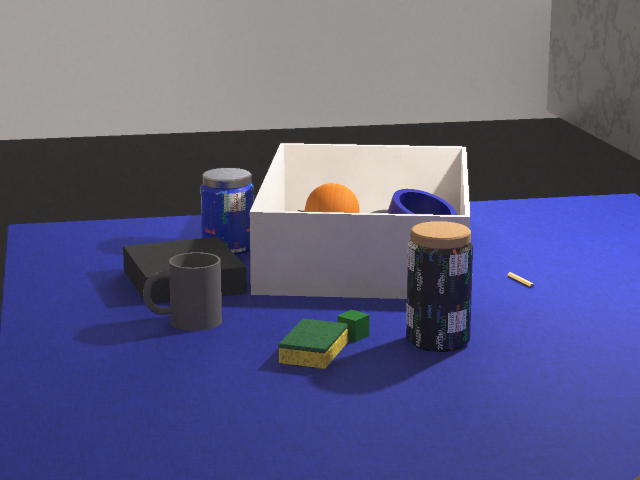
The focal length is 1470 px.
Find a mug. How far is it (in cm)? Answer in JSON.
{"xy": [190, 291], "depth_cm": 189.8}
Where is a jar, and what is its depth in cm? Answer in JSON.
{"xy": [439, 286], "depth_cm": 181.1}
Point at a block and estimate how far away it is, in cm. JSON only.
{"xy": [355, 324], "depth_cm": 186.7}
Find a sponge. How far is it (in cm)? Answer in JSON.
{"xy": [313, 343], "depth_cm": 179.7}
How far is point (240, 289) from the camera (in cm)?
204.9
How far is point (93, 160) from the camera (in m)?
6.214
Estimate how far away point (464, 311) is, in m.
1.835
